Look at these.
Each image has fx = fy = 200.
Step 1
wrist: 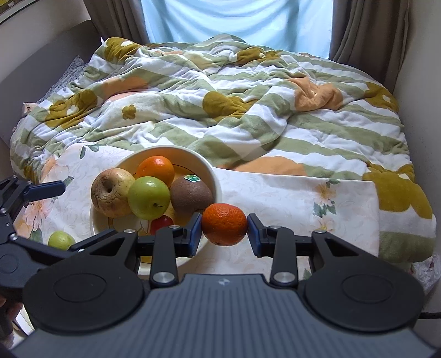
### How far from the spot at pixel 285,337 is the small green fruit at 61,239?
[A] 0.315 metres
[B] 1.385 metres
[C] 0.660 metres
A

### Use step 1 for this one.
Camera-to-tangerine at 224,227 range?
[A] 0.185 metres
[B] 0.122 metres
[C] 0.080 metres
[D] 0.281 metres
B

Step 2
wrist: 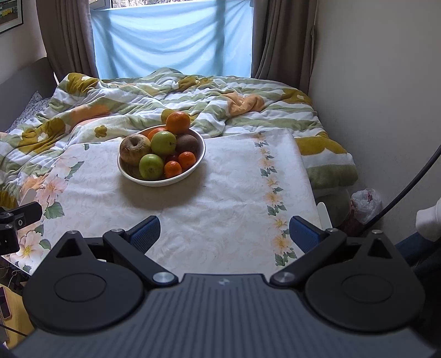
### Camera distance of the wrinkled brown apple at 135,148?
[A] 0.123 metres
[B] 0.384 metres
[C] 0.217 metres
B

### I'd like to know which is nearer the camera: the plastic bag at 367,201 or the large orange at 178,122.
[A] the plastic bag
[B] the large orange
B

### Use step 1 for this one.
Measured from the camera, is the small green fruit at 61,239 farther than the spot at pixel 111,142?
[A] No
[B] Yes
A

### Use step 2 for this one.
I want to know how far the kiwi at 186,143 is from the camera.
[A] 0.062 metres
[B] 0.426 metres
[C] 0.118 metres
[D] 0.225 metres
B

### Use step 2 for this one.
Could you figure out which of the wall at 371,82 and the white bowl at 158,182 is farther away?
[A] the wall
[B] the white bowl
A

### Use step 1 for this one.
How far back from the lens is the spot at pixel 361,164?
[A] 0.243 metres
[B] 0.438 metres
B

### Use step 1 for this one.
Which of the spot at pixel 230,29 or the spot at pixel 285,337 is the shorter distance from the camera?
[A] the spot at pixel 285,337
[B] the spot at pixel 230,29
A

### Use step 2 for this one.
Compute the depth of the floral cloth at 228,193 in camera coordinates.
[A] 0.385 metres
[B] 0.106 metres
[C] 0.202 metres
A

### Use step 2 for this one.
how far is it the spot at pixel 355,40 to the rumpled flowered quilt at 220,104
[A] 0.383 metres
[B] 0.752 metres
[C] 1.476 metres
B

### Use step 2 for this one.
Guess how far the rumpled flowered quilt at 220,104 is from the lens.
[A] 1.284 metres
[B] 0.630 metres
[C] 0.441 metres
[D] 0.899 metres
D

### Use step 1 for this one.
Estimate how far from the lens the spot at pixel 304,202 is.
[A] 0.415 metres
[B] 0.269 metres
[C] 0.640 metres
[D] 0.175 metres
B

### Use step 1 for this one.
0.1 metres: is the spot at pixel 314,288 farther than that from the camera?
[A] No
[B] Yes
A

